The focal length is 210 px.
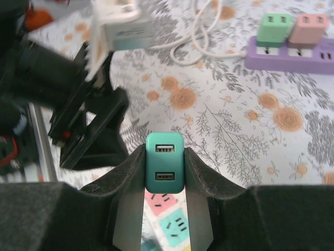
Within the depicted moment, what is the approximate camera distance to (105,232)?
5.8 cm

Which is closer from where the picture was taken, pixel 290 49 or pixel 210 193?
pixel 210 193

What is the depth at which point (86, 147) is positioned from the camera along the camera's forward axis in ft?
0.623

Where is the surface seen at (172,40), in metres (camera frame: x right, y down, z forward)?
(0.009, -0.176, 0.426)

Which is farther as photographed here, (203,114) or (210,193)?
(203,114)

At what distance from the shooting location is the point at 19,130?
38.4 cm

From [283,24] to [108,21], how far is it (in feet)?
0.895

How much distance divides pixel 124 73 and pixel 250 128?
0.847 feet

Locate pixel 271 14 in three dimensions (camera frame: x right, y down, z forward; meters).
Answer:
(0.158, -0.169, 0.312)

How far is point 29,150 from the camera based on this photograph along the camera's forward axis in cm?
36.8

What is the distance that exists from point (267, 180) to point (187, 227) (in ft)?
0.435

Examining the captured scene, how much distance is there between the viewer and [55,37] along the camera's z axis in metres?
0.491

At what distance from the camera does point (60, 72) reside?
0.607 ft

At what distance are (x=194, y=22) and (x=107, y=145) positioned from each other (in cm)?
30.8

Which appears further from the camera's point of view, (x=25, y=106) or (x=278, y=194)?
(x=25, y=106)

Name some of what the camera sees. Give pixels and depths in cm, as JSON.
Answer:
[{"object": "teal plug", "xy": [163, 162], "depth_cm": 13.3}]

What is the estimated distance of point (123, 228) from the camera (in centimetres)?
6.6

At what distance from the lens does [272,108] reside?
1.093 ft
